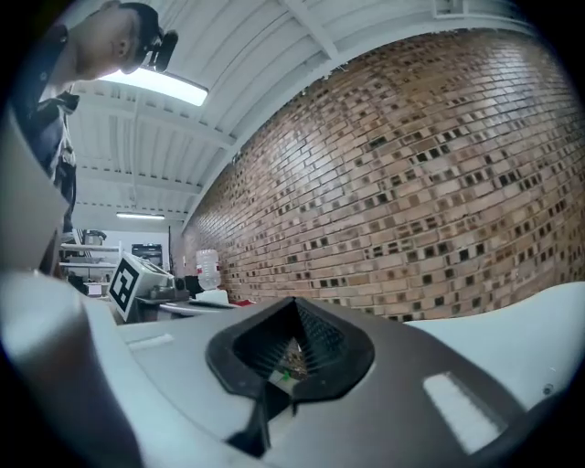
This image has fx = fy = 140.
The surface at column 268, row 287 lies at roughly 1.06 meters from the camera.
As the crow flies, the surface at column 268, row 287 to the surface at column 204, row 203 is 2.08 meters.
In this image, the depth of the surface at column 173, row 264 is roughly 3.46 meters.
